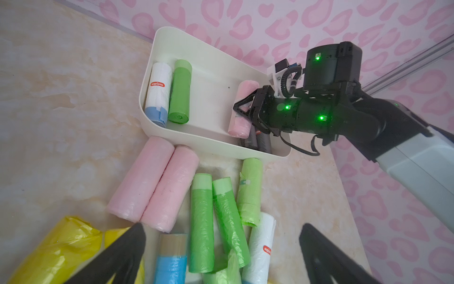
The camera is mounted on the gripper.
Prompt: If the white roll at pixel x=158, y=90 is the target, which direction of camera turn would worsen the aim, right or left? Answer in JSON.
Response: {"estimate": "right"}

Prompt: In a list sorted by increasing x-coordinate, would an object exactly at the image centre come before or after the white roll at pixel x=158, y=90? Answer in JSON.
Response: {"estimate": "after"}

